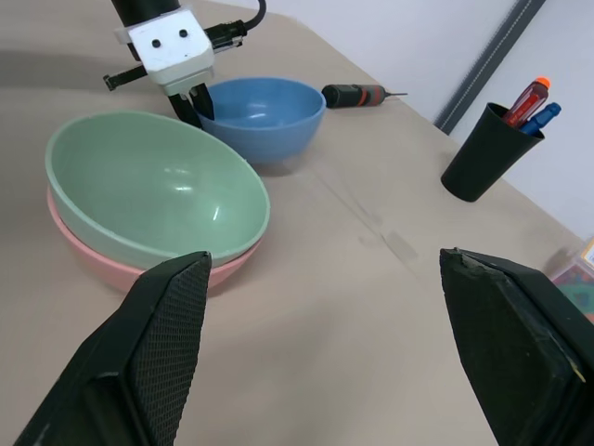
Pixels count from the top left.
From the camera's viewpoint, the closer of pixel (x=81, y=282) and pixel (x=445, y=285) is pixel (x=445, y=285).
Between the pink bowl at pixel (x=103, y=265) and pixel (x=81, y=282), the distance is 45 millimetres.
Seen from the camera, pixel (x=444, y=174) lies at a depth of 542 millimetres.
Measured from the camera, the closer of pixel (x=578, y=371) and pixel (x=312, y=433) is pixel (x=578, y=371).
